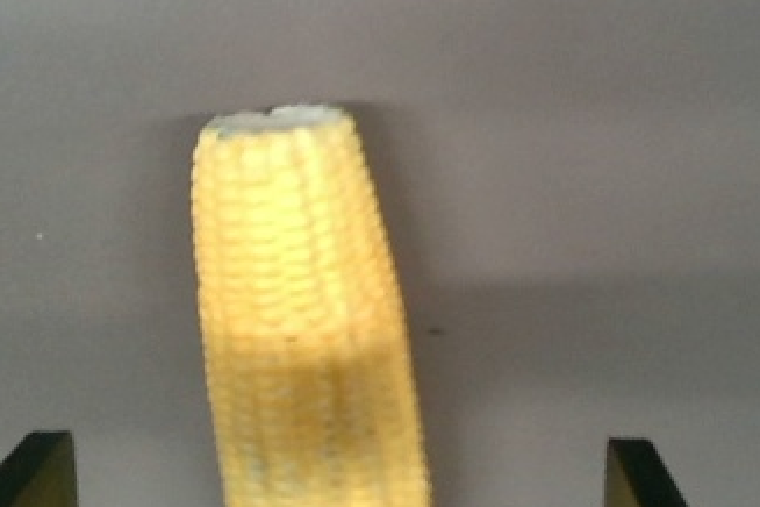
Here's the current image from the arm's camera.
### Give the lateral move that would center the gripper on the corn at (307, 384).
Left 1.1 cm

